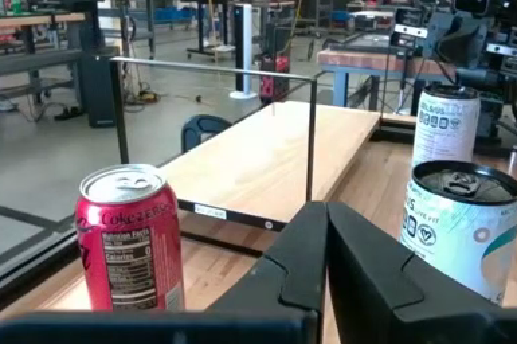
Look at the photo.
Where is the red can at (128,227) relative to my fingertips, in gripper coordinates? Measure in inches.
Left 4.2 inches, down 3.2 inches, forward 5.3 inches.

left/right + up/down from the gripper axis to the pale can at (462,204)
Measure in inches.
Right 2.8 inches, down 1.6 inches.

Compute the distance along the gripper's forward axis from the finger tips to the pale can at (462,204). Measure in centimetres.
8.7 centimetres.

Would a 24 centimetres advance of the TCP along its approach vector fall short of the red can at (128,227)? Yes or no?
No.

